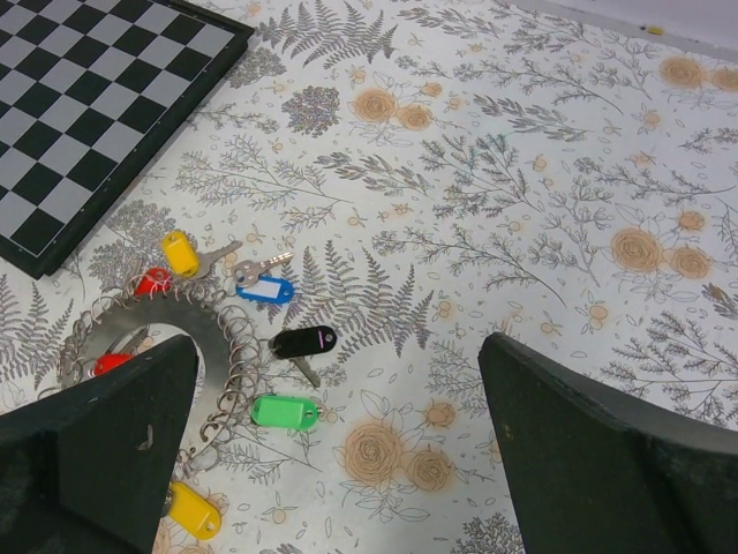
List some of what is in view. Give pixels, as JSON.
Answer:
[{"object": "keyring", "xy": [218, 328]}]

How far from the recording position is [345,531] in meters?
0.333

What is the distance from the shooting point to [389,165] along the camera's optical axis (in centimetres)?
45.1

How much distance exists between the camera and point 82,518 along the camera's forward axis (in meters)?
0.082

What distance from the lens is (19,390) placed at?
374mm

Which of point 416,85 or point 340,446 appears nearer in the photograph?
point 340,446

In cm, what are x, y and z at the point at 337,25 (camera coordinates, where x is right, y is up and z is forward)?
(-3.4, 26.4, 52.4)

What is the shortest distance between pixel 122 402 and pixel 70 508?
2.3cm

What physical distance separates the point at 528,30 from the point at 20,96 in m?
0.512

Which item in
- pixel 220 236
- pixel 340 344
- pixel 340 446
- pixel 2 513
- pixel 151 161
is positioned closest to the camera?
pixel 2 513

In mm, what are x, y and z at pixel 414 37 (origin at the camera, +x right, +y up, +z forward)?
(46, 245, 515)

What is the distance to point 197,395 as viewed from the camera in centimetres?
37.0

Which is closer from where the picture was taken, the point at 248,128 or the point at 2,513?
the point at 2,513

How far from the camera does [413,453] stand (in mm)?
353

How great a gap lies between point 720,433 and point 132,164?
464mm

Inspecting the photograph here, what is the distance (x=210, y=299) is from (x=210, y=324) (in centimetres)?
2.5

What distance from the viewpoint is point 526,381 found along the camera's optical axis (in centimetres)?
11.7

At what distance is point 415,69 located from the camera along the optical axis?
49.6 cm
